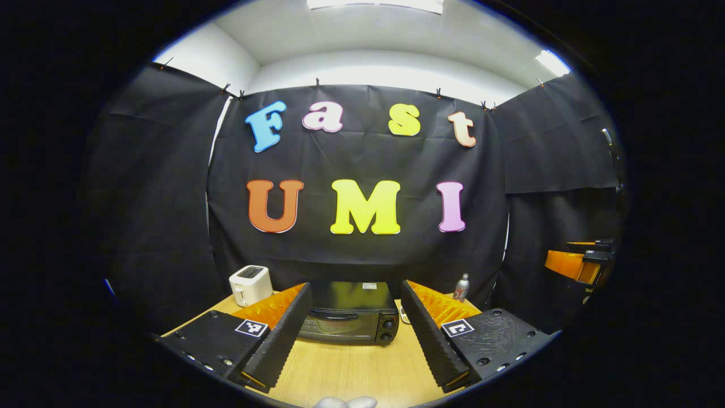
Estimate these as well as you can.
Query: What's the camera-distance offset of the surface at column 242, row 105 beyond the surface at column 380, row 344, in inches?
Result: approx. 16.0 inches
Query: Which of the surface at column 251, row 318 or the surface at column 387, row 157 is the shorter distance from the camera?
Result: the surface at column 251, row 318
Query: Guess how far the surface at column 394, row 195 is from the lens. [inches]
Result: approx. 32.7 inches
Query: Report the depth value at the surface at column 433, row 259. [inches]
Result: approx. 32.5 inches
